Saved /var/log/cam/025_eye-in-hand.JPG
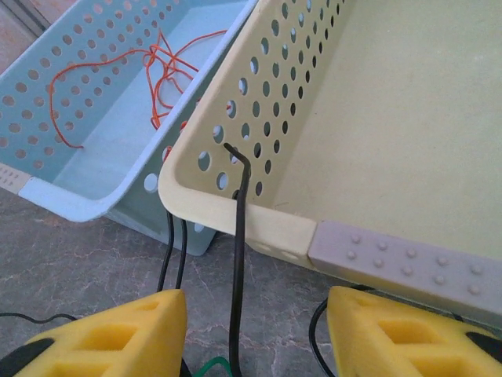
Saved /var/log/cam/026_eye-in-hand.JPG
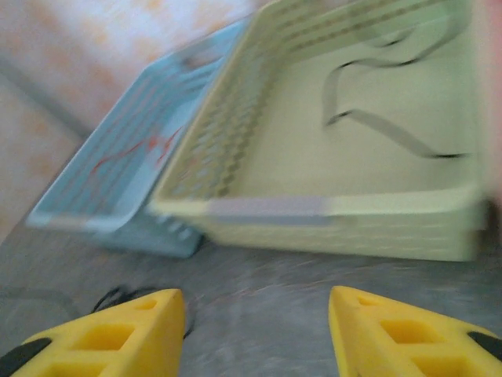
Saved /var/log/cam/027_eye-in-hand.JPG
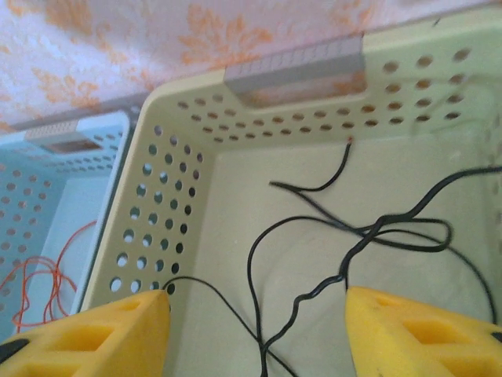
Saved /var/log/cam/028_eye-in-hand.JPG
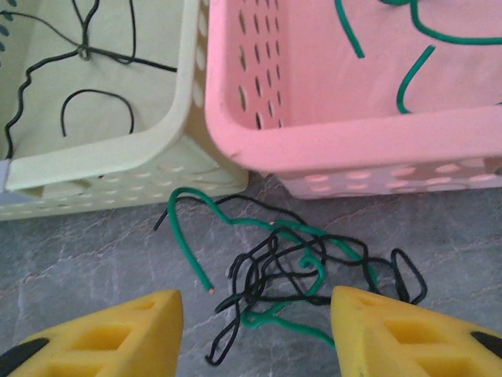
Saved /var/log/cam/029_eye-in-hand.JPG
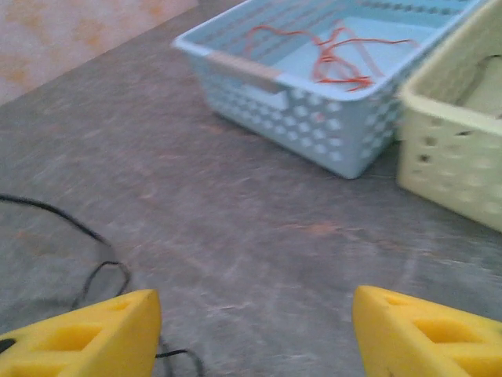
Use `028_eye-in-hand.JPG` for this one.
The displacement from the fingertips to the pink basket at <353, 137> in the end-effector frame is 2 cm to the right, 5 cm up and 1 cm back.
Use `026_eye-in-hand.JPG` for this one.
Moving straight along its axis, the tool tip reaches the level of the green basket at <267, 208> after 8 cm.
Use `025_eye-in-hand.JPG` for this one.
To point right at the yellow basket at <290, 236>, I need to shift 1 cm to the right and 2 cm up.
